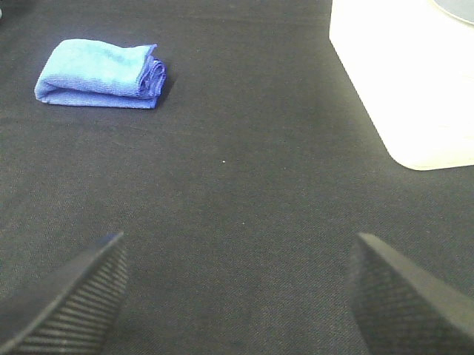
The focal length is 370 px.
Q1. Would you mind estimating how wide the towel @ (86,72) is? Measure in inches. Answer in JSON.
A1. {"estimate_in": 3.7}

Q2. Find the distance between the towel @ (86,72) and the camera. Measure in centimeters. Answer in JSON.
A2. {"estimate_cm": 49.5}

